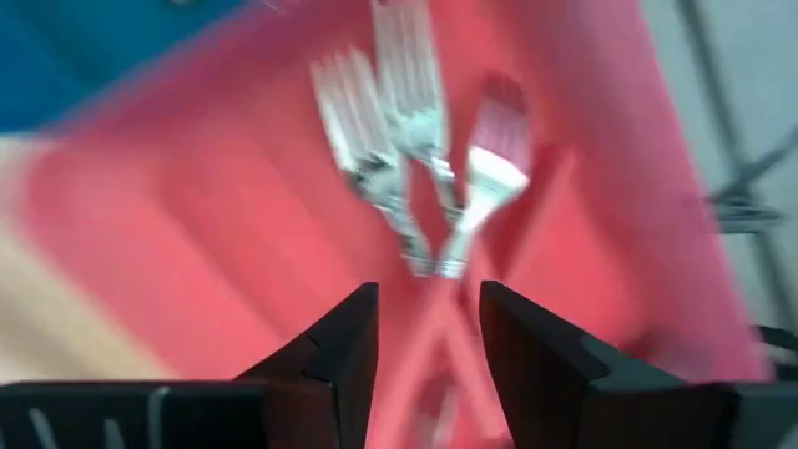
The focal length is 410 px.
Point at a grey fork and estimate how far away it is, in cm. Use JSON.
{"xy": [367, 156], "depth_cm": 17.7}
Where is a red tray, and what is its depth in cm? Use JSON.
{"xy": [192, 210], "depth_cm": 16.9}
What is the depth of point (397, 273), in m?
0.199
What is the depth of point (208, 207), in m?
0.171
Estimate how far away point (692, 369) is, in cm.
21.5
